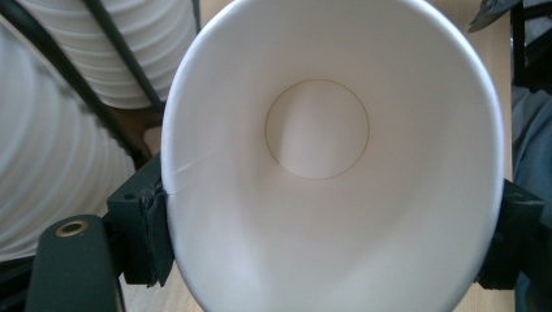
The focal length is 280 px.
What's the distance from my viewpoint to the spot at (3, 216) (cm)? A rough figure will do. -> Somewhere near 9 cm.
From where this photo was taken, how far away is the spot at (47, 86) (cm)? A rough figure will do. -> The depth is 10 cm.
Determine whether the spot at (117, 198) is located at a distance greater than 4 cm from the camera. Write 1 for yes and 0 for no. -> 1
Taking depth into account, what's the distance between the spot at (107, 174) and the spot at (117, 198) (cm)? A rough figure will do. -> Roughly 10 cm.
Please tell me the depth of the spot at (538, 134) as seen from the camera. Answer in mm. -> I'd estimate 259 mm.
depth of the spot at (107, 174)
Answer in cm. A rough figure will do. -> Somewhere near 14 cm.
